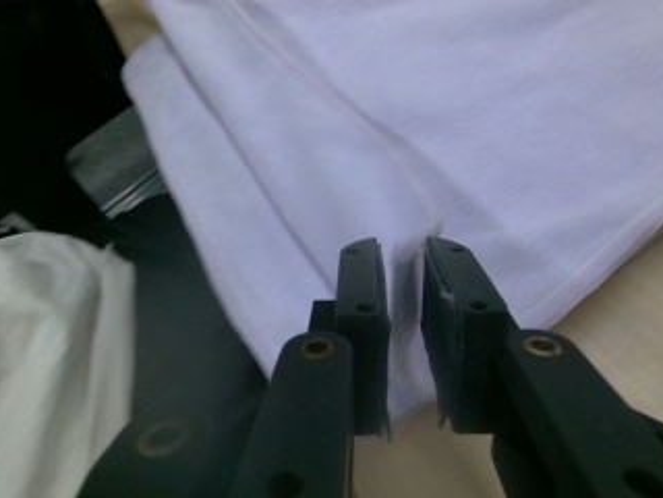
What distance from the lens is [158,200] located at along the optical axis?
0.43 metres

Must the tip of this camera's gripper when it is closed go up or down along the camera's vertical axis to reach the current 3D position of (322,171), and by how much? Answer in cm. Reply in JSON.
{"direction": "up", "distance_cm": 3.9}

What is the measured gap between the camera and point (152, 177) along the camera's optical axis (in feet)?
4.84

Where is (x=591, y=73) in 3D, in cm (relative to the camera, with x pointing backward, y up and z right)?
(-18.6, 7.6, 11.2)

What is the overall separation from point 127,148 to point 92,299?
4.874ft

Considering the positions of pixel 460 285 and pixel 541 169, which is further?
pixel 541 169

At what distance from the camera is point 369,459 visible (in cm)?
15.9

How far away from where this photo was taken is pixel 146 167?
1.52 meters

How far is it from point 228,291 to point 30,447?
141 millimetres

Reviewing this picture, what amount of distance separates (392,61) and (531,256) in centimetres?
12.7

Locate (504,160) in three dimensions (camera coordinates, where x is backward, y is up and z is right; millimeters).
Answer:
(-182, 37, 72)

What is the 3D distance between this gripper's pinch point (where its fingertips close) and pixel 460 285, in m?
0.03

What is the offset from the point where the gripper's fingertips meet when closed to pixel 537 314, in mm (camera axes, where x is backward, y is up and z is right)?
(-36, -16, 53)

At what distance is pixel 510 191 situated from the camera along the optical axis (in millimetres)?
175

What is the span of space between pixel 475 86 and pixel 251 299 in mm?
139

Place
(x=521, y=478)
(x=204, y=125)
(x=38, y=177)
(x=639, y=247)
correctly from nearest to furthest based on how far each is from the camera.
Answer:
1. (x=521, y=478)
2. (x=639, y=247)
3. (x=204, y=125)
4. (x=38, y=177)

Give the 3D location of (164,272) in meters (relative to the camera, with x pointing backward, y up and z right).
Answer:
(-0.326, -0.017, -0.117)

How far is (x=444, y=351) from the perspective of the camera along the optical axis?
8.3 cm

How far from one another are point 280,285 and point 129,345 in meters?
0.14

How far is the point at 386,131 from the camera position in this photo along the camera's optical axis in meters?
0.21

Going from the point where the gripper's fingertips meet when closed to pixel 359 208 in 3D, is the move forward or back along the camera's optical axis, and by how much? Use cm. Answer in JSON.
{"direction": "forward", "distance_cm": 5.9}

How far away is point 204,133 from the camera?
0.25 metres

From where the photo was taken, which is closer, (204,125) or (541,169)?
(541,169)

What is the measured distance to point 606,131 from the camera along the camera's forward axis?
0.572 ft

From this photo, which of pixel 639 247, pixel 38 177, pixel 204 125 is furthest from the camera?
pixel 38 177

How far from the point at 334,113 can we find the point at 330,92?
0.03 metres

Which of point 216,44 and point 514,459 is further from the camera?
point 216,44
